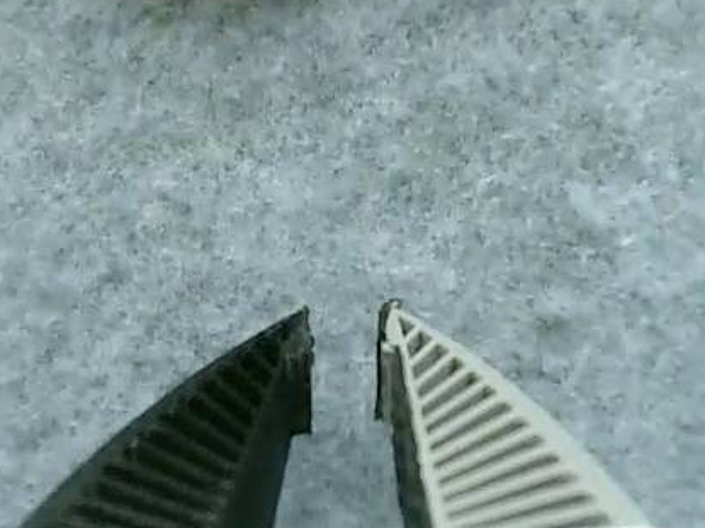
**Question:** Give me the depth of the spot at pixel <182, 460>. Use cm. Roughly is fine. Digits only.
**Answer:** 10

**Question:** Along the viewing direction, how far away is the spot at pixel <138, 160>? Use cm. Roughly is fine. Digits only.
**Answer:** 14

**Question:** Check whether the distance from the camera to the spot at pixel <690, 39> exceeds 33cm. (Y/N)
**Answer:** N

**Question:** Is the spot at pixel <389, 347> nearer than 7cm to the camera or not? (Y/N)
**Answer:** N

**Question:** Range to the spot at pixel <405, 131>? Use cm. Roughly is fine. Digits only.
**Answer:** 14

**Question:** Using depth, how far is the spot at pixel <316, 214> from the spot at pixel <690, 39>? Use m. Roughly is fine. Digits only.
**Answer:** 0.07

